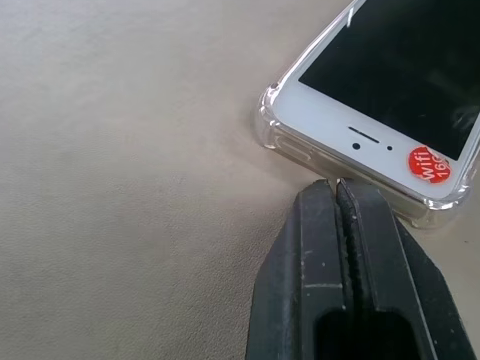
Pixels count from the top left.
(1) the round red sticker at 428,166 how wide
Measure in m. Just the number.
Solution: 0.011
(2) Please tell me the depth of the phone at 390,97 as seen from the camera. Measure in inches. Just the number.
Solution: 4.4
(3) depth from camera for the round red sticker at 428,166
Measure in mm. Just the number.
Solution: 99
